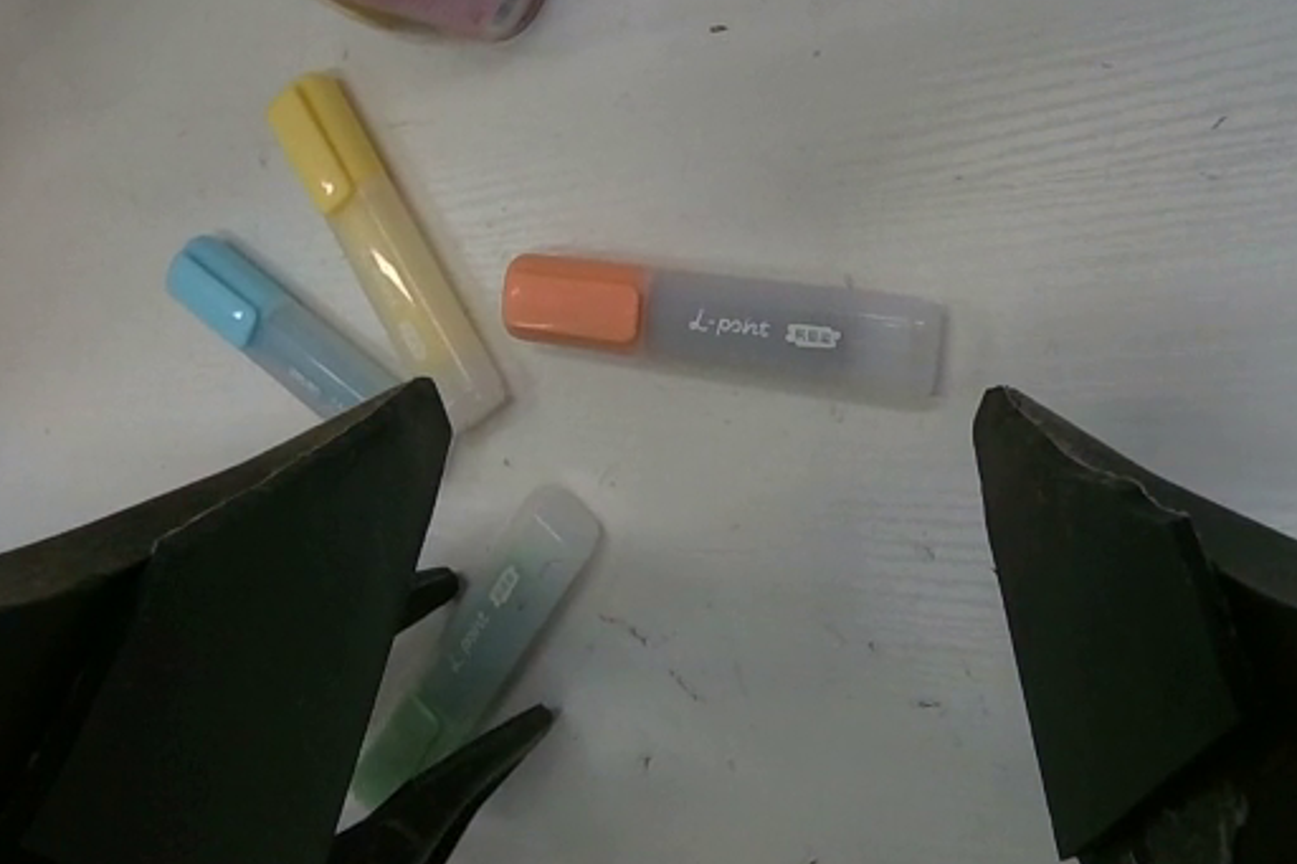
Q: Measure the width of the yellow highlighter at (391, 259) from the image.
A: 2.3cm
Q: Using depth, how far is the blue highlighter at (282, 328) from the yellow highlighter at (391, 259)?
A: 4.8cm
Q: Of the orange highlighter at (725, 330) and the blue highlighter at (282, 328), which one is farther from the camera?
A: the blue highlighter
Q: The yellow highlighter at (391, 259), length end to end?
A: 11.6cm
